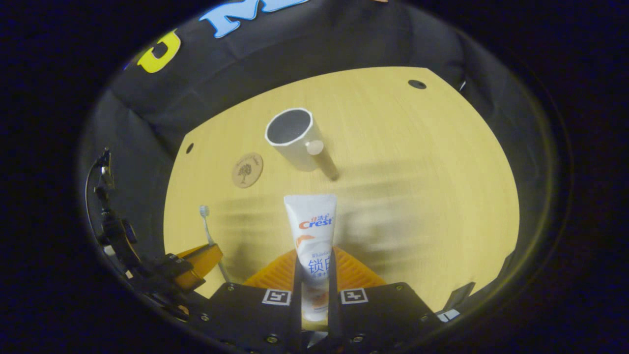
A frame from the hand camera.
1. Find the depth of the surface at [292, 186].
0.264 meters
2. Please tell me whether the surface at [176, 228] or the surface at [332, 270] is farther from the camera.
the surface at [176, 228]
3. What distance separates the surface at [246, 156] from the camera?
0.316 meters
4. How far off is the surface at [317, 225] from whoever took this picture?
0.115 meters
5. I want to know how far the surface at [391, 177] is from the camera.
0.219 meters
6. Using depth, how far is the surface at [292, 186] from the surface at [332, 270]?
0.181 meters
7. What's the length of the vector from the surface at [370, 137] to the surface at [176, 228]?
0.553 meters
